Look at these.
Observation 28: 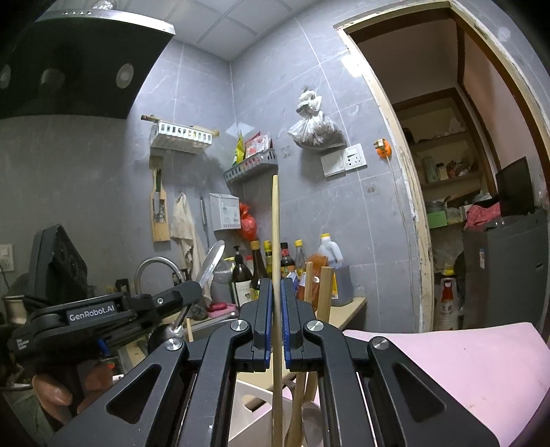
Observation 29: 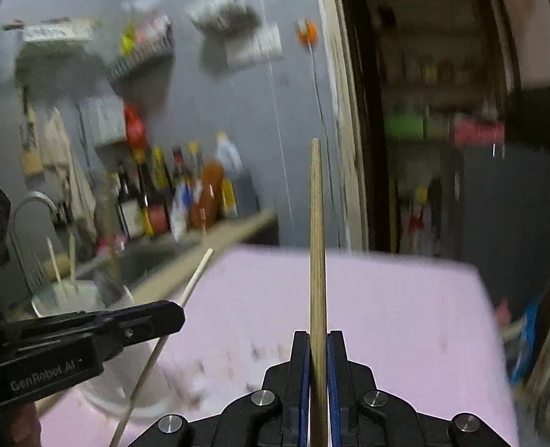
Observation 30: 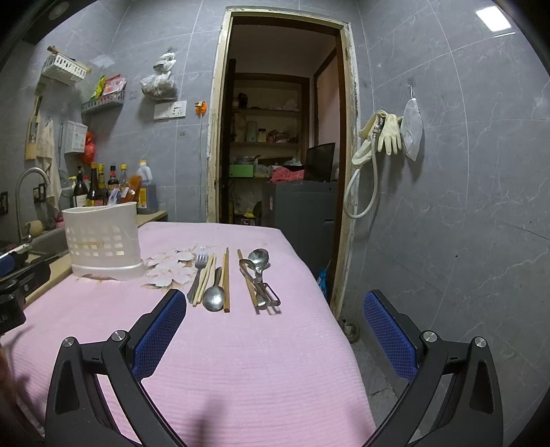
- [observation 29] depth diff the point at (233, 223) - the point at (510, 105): -22.2 cm
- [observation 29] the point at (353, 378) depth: 8.3 cm
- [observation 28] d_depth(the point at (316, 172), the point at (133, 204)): 15.8 cm
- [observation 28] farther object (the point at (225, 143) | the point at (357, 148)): the point at (225, 143)
